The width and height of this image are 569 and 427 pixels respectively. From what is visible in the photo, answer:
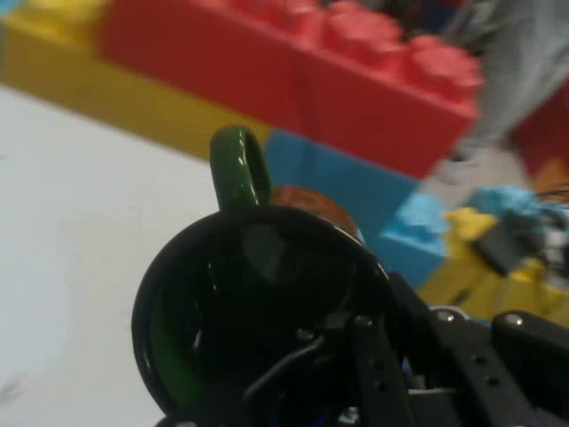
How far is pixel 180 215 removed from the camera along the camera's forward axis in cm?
57.5

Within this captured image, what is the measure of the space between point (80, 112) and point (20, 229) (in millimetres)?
455

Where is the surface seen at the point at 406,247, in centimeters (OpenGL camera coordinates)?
(26.5, -7.6, -117.4)

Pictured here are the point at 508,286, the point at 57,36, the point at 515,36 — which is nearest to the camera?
the point at 57,36

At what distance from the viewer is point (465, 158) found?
2.566 meters

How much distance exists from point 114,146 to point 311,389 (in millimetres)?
526

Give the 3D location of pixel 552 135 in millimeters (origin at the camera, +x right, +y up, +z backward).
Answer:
(1366, 395, -2773)

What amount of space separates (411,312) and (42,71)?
0.848 metres

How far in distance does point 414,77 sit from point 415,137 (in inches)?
4.08

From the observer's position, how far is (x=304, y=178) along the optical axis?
103.8 centimetres

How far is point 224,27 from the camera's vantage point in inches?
31.62

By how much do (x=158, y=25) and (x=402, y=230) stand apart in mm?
667

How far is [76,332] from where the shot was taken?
44.7 cm

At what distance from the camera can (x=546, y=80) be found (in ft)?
7.409

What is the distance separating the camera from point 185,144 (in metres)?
0.943

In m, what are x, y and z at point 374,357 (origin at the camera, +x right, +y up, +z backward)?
(0.019, -0.031, -0.117)

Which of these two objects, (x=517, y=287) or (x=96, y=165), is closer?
(x=96, y=165)

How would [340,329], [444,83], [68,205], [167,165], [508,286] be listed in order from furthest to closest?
[508,286], [444,83], [167,165], [68,205], [340,329]

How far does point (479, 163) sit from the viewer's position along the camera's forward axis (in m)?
2.827

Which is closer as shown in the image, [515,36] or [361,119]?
[361,119]

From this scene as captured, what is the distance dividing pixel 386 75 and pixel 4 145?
0.604 m

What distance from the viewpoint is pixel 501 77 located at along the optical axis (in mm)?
2275

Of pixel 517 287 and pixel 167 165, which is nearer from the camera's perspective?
pixel 167 165
